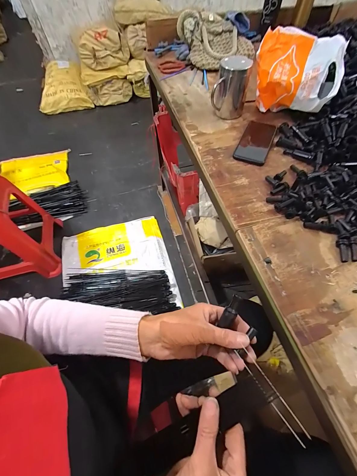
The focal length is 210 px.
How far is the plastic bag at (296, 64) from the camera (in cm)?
52.9
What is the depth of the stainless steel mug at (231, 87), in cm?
55.3
